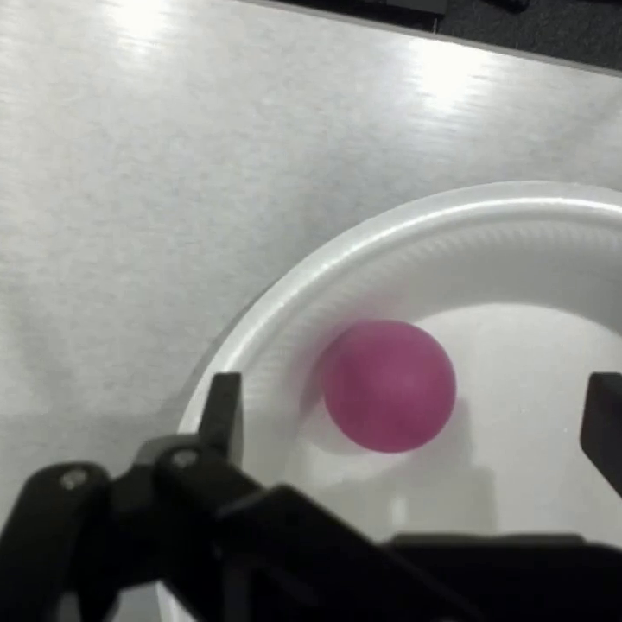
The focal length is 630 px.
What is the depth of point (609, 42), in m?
0.940
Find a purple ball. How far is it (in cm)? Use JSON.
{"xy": [386, 370], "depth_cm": 18.2}
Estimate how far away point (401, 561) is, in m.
0.081
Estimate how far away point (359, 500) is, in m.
0.216
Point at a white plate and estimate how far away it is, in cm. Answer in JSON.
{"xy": [563, 279], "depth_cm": 20.4}
